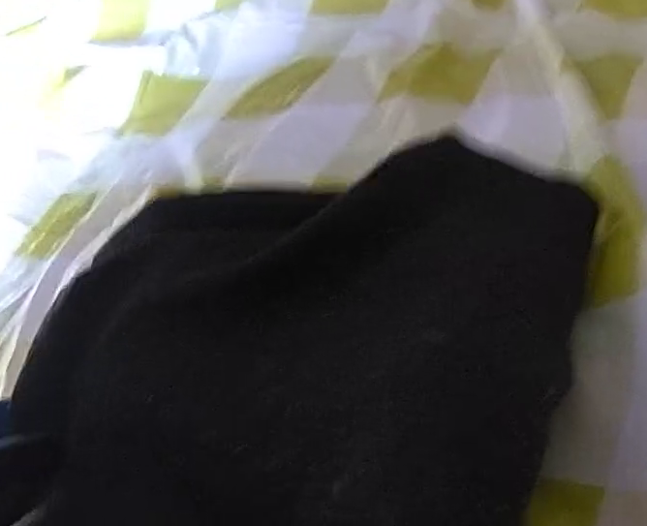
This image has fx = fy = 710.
Input: Who's closer to the camera, the surface at (270,36) or the surface at (220,475)?
Output: the surface at (220,475)
Input: Quick one: the surface at (568,163) nearer the lens than the surface at (159,278)? True or false?
Output: false
Input: What depth does the camera see the surface at (138,477) at? Roughly is fine. Don't use digits.
Output: eighteen centimetres
